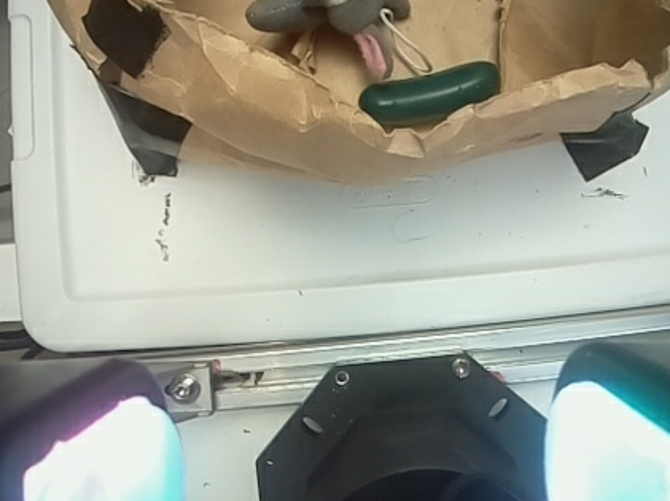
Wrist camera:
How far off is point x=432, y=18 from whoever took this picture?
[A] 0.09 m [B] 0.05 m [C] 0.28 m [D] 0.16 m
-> C
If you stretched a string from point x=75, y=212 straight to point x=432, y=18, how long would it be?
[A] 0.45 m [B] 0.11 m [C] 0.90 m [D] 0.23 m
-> D
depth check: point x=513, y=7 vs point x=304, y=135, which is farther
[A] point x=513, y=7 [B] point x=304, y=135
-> A
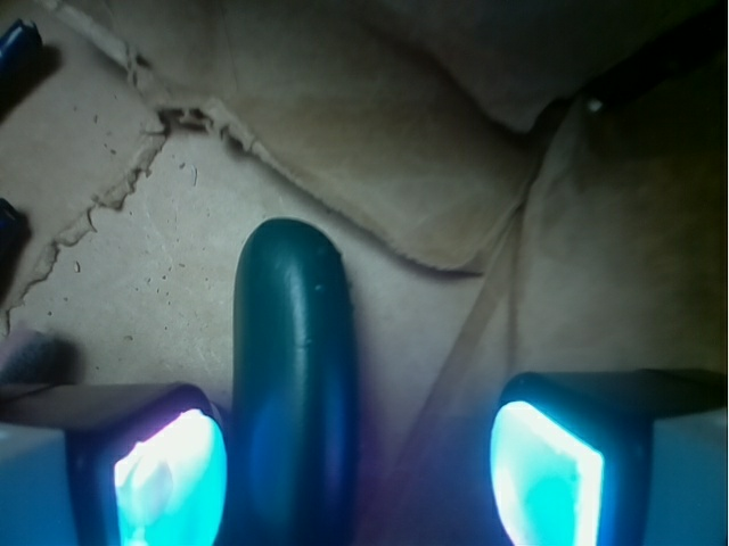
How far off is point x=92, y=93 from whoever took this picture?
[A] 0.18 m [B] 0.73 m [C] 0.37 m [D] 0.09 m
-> D
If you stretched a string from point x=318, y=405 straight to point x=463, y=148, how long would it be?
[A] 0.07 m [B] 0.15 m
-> A
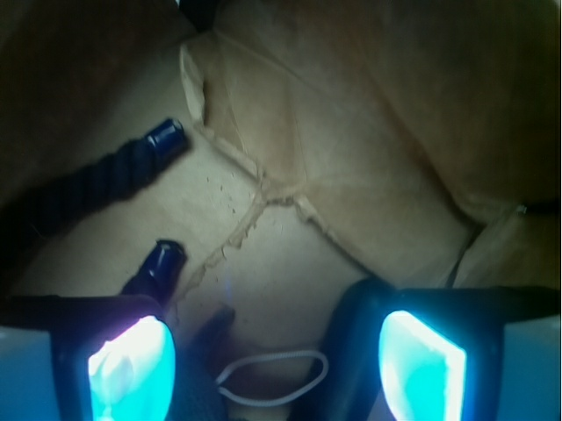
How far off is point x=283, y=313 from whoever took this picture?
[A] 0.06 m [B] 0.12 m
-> B
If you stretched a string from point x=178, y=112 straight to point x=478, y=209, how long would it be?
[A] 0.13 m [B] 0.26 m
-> A
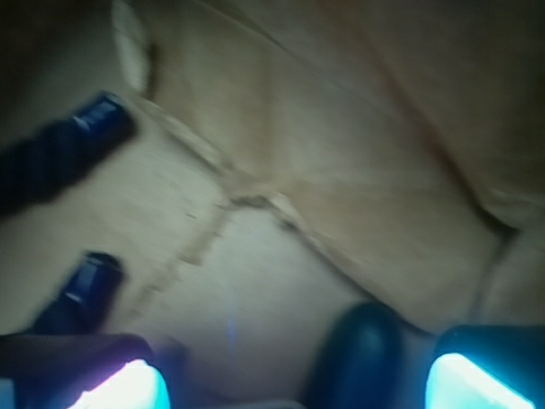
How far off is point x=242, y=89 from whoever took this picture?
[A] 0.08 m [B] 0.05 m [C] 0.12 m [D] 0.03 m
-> C
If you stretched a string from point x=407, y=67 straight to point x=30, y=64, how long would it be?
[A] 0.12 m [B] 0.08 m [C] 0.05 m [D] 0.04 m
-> A
